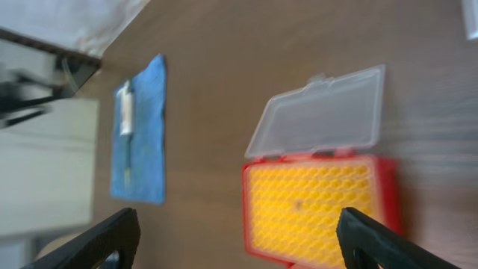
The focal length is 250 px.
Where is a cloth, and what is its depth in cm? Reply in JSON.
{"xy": [142, 189], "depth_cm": 53.9}
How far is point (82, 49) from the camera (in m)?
0.868
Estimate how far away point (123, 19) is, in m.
0.690
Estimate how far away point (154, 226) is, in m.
0.486
